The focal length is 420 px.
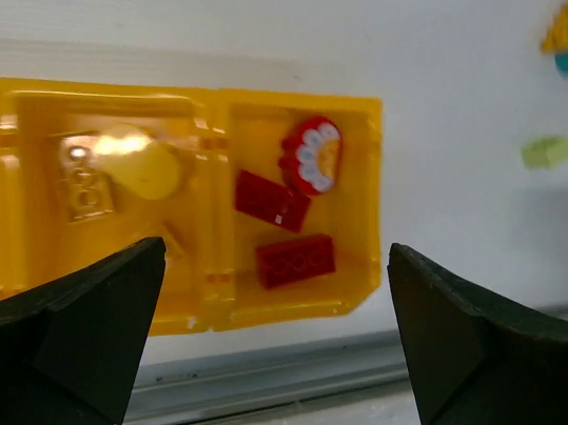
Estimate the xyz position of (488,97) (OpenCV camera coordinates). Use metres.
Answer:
(0.208, -0.118, 0.414)

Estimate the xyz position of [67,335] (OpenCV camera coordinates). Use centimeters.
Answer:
(-4.6, 2.6, 8.8)

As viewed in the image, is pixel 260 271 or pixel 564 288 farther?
pixel 564 288

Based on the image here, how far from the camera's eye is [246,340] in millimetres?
369

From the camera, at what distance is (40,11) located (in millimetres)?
292

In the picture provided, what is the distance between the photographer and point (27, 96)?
229 millimetres

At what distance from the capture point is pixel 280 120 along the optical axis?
33.3cm

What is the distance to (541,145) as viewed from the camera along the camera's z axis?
0.42 m

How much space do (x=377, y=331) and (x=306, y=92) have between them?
24.0 cm

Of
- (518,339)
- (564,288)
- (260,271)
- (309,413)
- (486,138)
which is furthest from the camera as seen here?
(564,288)

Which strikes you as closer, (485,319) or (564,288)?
(485,319)

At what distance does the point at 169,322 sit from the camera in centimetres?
30.1

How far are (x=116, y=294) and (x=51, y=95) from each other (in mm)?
172

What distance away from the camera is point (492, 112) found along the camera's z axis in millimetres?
417

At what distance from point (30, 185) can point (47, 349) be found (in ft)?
0.66

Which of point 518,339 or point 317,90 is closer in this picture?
point 518,339

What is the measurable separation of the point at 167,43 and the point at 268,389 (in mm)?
315

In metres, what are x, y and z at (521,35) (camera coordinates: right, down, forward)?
(0.246, -0.184, 0.417)

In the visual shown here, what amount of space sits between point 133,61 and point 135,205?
110 mm

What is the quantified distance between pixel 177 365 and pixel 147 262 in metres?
0.25

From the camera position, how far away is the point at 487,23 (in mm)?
404

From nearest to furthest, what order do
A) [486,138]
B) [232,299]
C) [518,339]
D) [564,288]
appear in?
[518,339] < [232,299] < [486,138] < [564,288]

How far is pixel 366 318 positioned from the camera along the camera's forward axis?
40.1 cm
